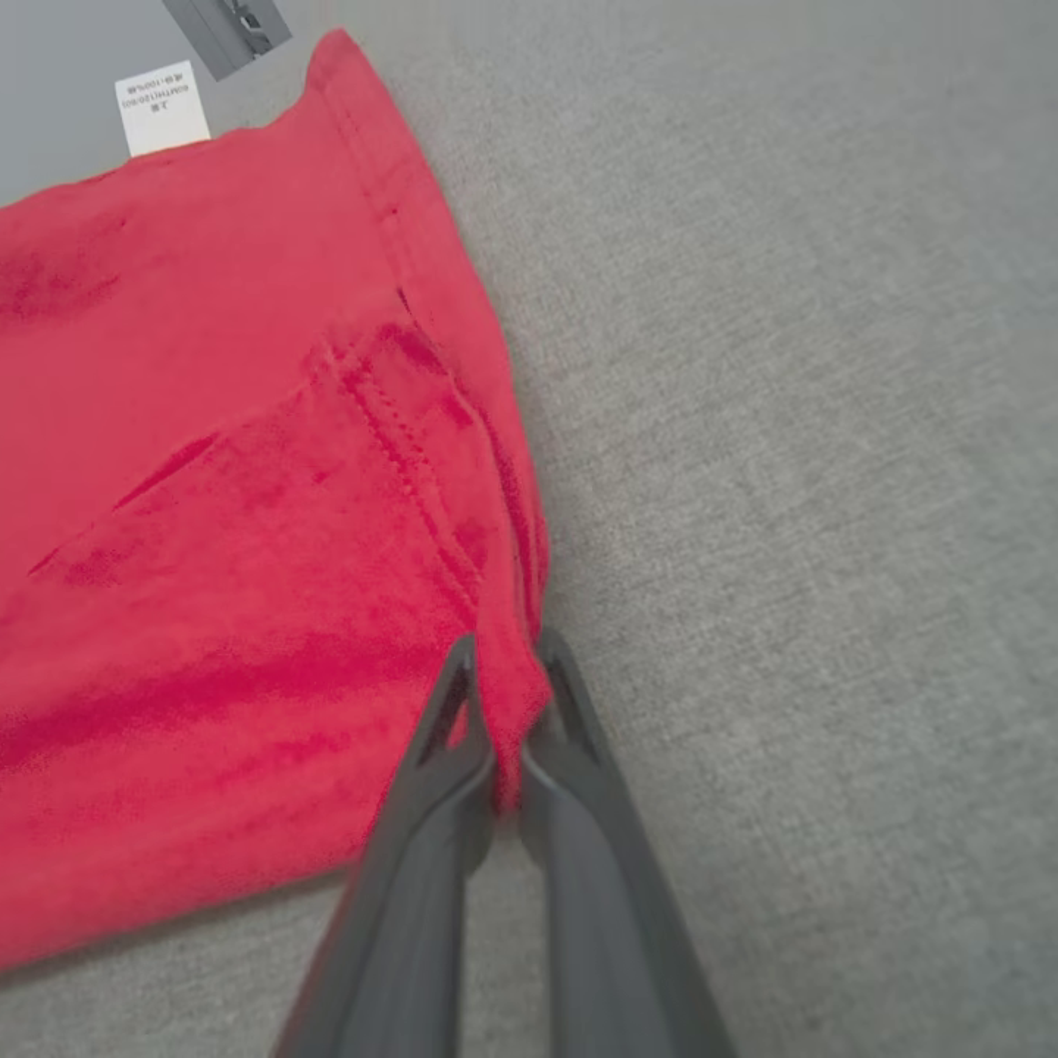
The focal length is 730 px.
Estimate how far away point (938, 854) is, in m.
0.081
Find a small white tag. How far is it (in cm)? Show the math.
Position in the image: (162, 112)
Endpoints: (122, 119), (199, 99)
Apparent size = sqrt((199 - 122)^2 + (119 - 99)^2) = 80 px
Actual size ≈ 2.6 cm
Distance from the camera = focal length * actual size / apparent size = 730 * 2.6 / 80 = 23.7 cm
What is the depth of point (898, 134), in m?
0.134
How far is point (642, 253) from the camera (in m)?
0.140
